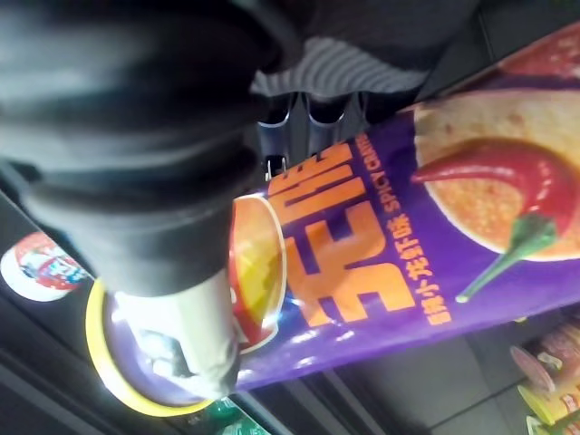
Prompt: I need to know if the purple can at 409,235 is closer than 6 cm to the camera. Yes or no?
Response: No

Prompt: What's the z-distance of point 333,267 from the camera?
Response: Approx. 8.4 cm

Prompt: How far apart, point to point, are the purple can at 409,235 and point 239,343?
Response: Approx. 6.3 cm

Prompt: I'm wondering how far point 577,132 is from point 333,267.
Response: Approx. 7.1 cm

